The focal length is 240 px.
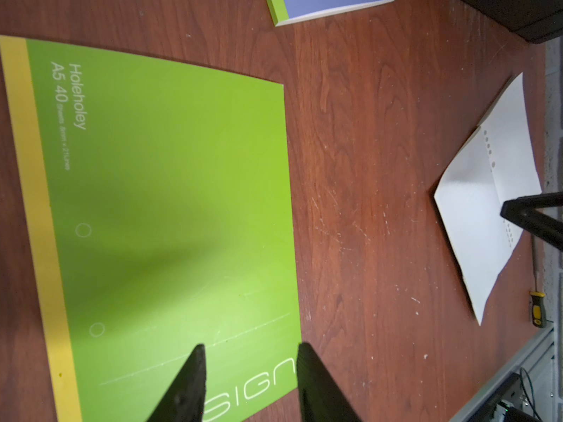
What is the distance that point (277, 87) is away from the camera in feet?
0.558

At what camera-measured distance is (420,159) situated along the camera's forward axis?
278 millimetres

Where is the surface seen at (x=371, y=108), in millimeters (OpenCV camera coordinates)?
(82, -89, 232)

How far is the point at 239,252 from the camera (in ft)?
0.515

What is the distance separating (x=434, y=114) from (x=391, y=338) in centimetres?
23.5

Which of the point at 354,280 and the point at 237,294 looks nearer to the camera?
the point at 237,294

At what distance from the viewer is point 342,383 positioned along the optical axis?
218 millimetres

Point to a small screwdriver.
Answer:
(538,311)

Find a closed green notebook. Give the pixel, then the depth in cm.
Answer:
(160, 201), 12.9 cm

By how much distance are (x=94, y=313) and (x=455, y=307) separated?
0.393m

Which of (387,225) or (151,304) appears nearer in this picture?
(151,304)

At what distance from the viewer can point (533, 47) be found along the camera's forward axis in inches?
17.72

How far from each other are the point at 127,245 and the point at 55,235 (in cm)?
3.2

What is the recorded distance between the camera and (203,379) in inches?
3.18

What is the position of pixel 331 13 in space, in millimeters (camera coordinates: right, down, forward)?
(39, -149, 200)

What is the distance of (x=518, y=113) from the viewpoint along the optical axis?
41.1cm

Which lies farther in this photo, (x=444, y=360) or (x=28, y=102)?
(x=444, y=360)

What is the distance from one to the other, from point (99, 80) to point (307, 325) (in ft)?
0.672

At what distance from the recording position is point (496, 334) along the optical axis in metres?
0.404
